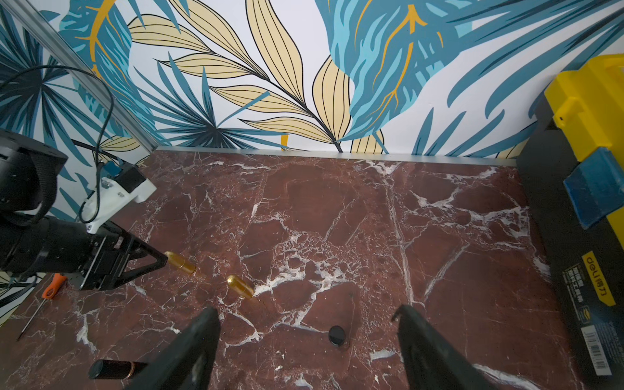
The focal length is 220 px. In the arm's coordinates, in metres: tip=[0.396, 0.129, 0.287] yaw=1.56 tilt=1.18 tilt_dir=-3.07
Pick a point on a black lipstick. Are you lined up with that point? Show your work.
Black lipstick: at (336, 334)
Going straight down, the gripper lands at: (345, 371)
Error right in the image ~ -0.002 m
Error up in the image ~ 0.027 m
Image right, in the arm's axes = (cos(yaw), sin(yaw)) = (cos(1.56), sin(1.56)) = (0.011, 1.000)
Image up, in the arm's axes = (-sin(yaw), cos(yaw)) = (-1.000, 0.011)
Move = error right * image right + error up * image up = -0.002 * (0.011, 1.000) + 0.027 * (-1.000, 0.011) = (-0.027, -0.002) m
Target = tip + move = (0.396, 0.129) + (-0.027, -0.002) = (0.369, 0.127) m
Distance to move = sqrt((-0.027)**2 + (-0.002)**2) = 0.027 m
Lined up (within 0.02 m)? 0.027 >= 0.02, so no
